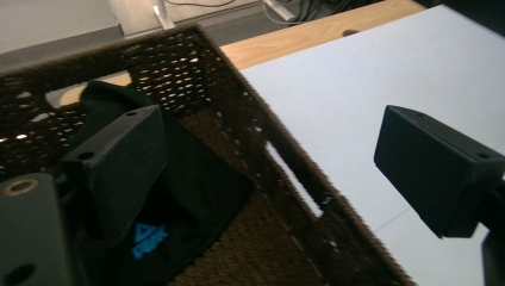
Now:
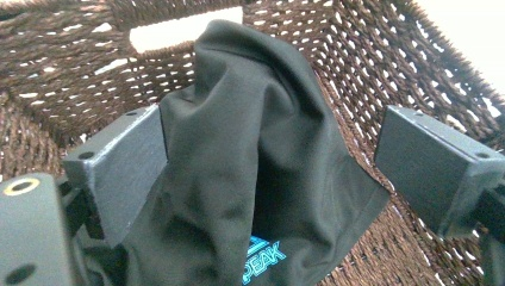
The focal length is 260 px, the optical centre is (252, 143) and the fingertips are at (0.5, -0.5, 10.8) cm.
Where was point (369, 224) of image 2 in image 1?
[243, 208]
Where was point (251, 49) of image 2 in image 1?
[111, 95]
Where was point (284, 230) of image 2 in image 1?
[168, 216]
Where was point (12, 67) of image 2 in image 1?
out of view
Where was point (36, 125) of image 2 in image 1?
out of view
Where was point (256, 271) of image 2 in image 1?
[147, 249]
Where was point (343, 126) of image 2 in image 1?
[227, 142]
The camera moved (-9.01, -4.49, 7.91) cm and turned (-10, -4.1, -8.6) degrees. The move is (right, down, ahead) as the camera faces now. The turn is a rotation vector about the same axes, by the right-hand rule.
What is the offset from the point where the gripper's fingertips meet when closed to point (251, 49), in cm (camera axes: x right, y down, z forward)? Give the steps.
In image 1: (111, 95)
Lens distortion: small
Corrected for the turn = (111, 95) rotated by (10, 4.1, 8.6) degrees = (139, 29)
Shift in x = 139 − 251 = -112 px
Pixels from centre = 139 − 252 = -113 px
Depth = (focal length × move right − pixels from centre × move ahead) ÷ shift = (260 × (-9.01) − (-113) × 7.91) ÷ (-112) = (-2342.6 − (-893.83)) ÷ (-112) = -1448.77 ÷ (-112) = 12.9 cm
Right of the camera = (x − centre x) × depth ÷ focal length = (251 − 252) × 12.9 ÷ 260 = 0.0 cm
Down from the camera = (y − centre y) × depth ÷ focal length = (49 − 143) × 12.9 ÷ 260 = -4.7 cm
Offset = (right, down, depth) − fingertips = (0.0, -4.7, 12.9) − (0.5, -0.5, 10.8) = (-0.5, -4.2, 2.1) cm
Is that point where the fingertips would close? no
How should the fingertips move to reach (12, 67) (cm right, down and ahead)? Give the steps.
In image 1: out of view, so can't triangulate
Depth by eye ≈ 15.6 cm
Right of the camera ≈ -14.6 cm
Down from the camera ≈ -4.6 cm
Offset = (right, down, depth) − fingertips = (-14.6, -4.6, 15.6) − (0.5, -0.5, 10.8) = (-15.1, -4.1, 4.8) cm
Is that point where the fingertips would close? no
